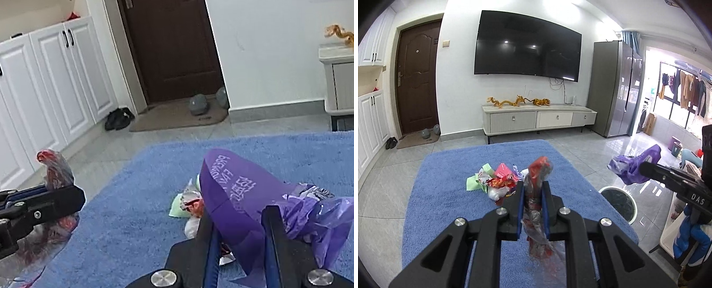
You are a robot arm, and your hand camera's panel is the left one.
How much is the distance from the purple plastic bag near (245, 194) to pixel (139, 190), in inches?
20.3
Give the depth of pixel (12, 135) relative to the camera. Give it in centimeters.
184.1
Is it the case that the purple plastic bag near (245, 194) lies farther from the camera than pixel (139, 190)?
No
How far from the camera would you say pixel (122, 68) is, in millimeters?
2633
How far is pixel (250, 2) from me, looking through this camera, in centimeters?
162.6
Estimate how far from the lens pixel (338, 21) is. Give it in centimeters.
146.4
